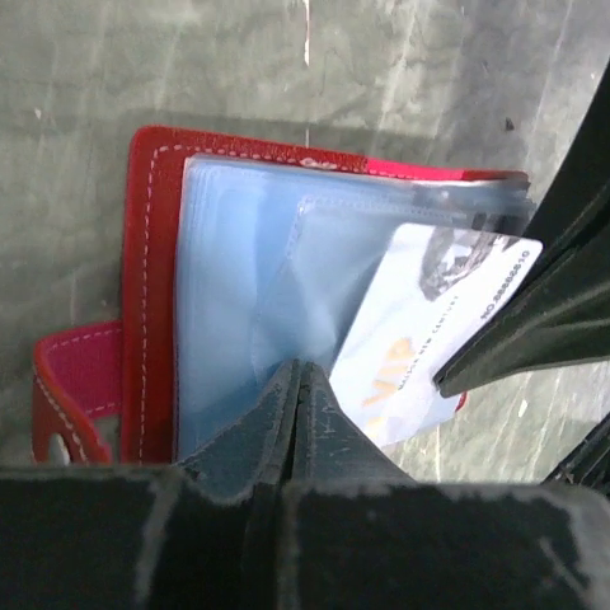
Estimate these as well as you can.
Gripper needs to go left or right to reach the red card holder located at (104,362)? Left
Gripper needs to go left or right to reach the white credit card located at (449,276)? Right
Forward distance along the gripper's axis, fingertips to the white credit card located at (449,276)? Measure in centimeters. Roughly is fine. Approx. 2 centimeters
